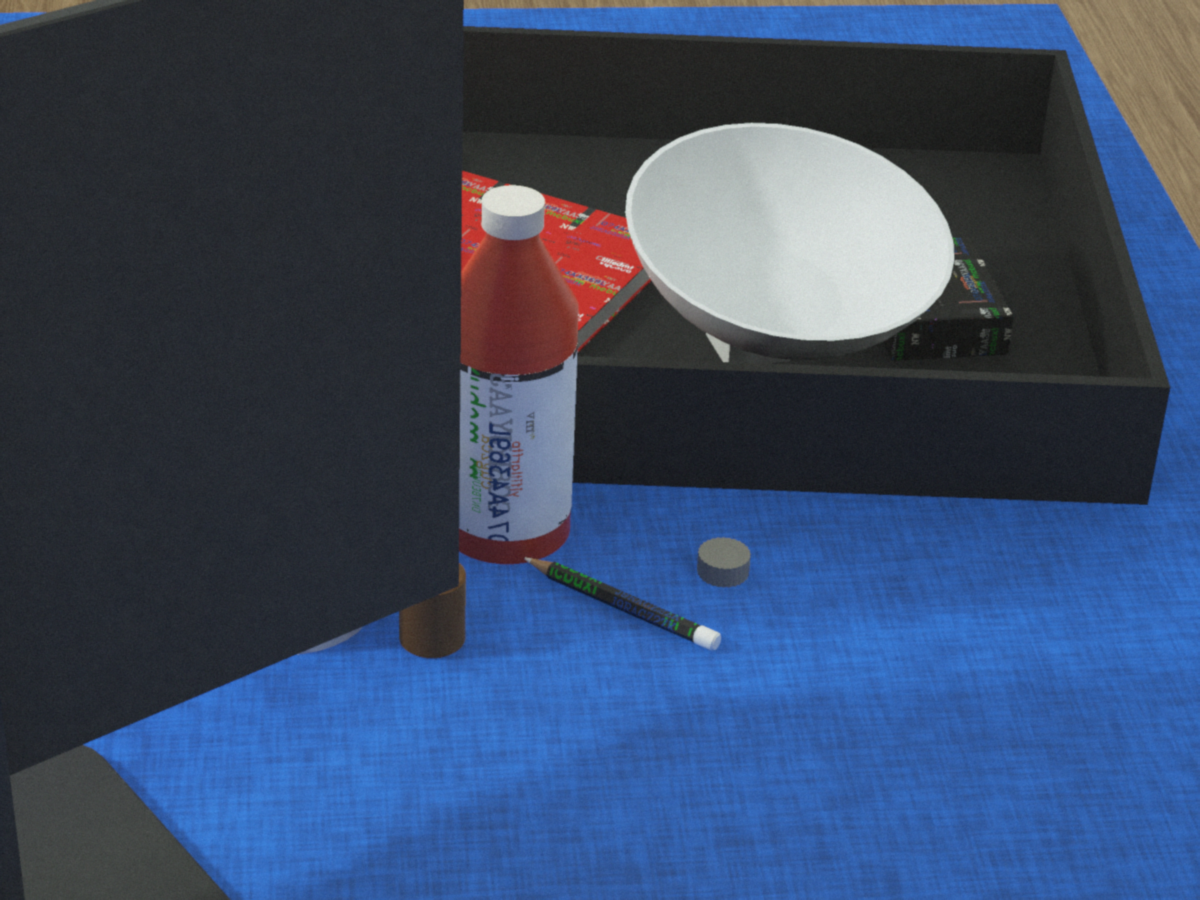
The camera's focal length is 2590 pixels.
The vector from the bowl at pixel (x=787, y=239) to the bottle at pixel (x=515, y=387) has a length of 0.29 metres.
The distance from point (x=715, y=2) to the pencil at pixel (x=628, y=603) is 2.62 metres.
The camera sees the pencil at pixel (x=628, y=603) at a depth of 1.28 metres.
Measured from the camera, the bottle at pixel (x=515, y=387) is 1.26 metres away.
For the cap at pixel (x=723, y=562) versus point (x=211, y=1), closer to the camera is point (x=211, y=1).
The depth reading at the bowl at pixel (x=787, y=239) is 1.49 metres.
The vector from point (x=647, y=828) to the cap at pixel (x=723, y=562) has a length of 0.19 metres.
